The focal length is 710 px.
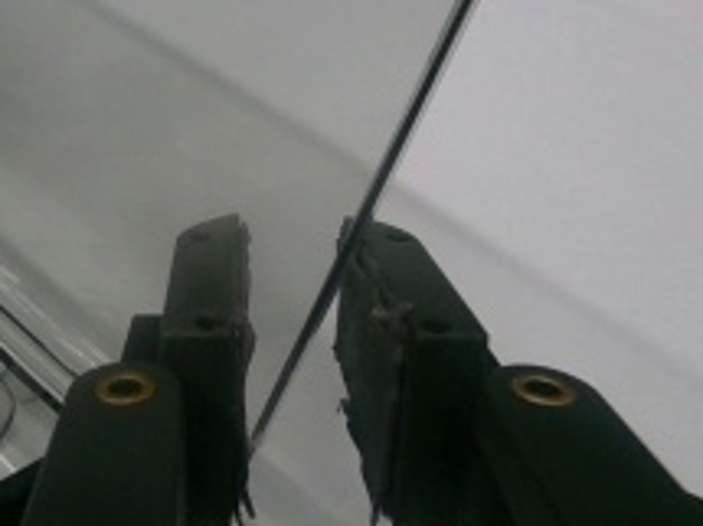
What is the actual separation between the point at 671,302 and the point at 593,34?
119 mm

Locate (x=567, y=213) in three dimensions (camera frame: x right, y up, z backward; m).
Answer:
(0.065, 0.015, -0.237)

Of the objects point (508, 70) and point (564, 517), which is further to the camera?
point (508, 70)

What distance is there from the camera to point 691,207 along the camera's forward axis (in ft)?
0.81

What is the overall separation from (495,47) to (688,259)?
0.337ft

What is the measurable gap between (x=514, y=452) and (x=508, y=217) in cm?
17.0

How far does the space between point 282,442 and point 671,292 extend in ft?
0.40

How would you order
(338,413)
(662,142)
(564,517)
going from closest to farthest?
(564,517) < (338,413) < (662,142)

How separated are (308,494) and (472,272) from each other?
8.3 centimetres

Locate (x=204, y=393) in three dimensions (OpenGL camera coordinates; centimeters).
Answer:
(-1.6, -1.4, -7.4)

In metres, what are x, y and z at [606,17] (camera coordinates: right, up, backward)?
(0.097, 0.096, -0.296)

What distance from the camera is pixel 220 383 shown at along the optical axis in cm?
7.5

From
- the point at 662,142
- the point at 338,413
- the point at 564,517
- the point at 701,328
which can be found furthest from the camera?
the point at 662,142

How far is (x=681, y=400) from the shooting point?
20.6 cm

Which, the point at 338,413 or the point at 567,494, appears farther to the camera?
the point at 338,413

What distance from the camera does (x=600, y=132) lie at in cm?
25.9

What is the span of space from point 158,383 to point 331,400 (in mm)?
122

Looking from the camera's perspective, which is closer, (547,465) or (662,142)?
(547,465)

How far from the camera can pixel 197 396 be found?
0.07 m

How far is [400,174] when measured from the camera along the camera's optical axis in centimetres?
23.6

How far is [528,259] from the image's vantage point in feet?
0.74

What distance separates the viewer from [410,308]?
8.4cm

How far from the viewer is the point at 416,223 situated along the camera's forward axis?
0.23 m
